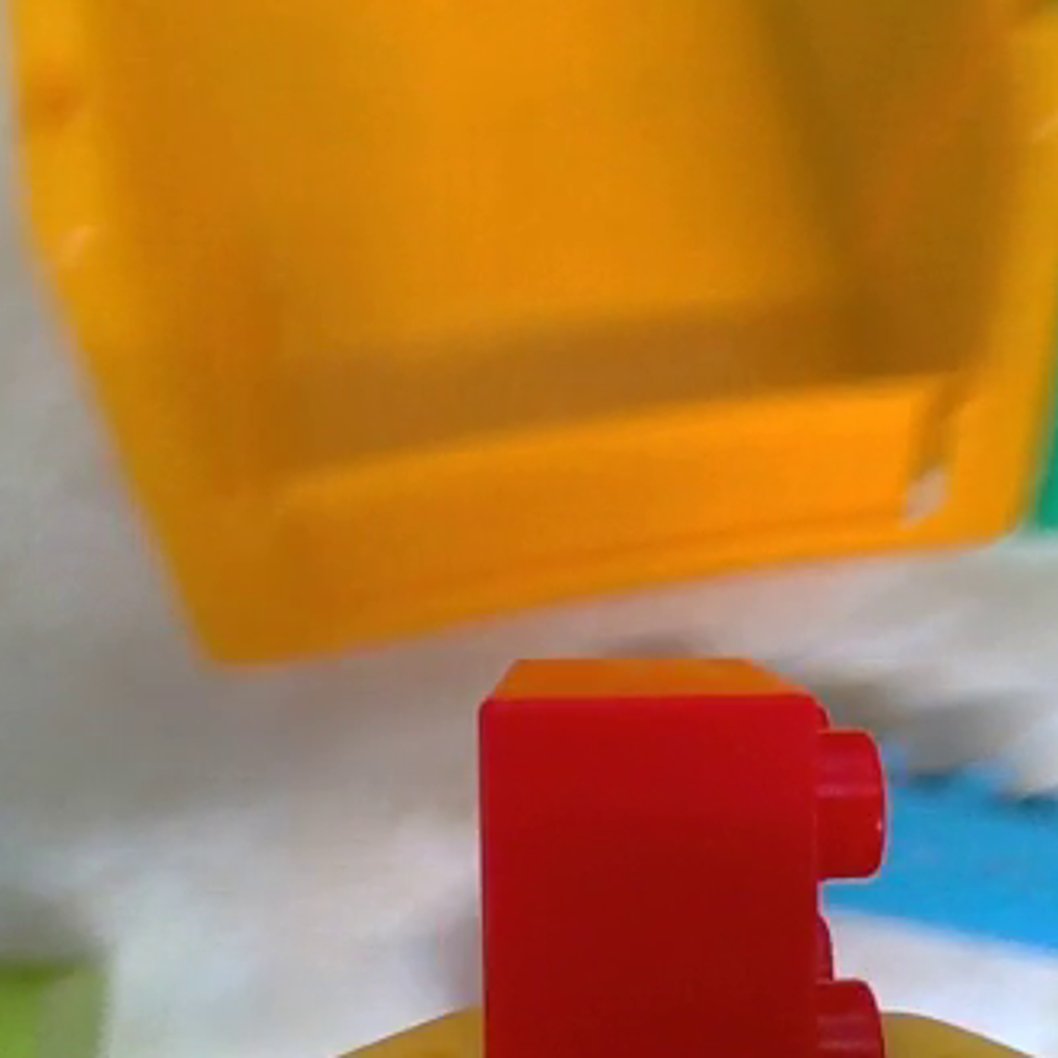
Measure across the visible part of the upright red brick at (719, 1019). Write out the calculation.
Physical size ≈ 2.5 cm
Edges: (483, 1019), (879, 1019)
Size in the image = 879 − 483 = 396 px
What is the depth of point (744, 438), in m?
0.171
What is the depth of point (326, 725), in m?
0.201
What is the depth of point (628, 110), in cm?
22.3
